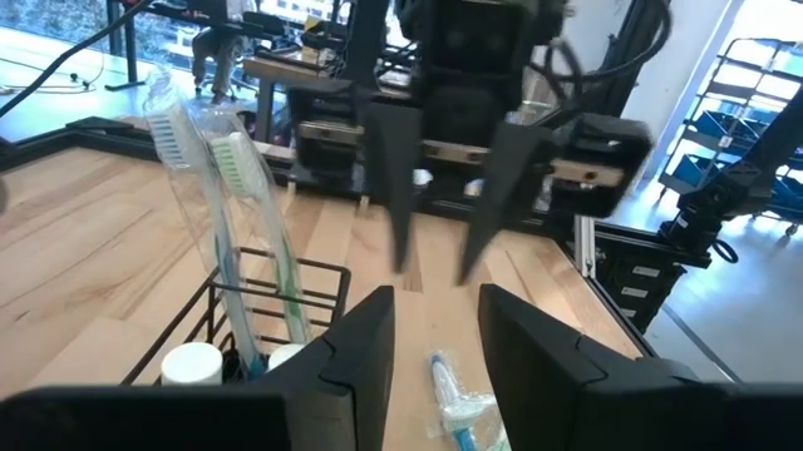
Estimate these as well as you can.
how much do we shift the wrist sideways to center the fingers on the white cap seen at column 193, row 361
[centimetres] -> Left by 9.5cm.
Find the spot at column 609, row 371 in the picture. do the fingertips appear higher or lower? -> Higher.
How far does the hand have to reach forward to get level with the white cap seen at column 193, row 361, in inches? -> 1.5in.
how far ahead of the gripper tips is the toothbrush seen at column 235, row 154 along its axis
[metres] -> 0.075m.
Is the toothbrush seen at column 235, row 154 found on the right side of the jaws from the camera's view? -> No.
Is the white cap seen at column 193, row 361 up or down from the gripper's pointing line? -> Down.
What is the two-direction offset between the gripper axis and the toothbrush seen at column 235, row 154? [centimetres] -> Left by 8.2cm, up by 2.7cm.
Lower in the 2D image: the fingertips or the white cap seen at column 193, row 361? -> The white cap seen at column 193, row 361.
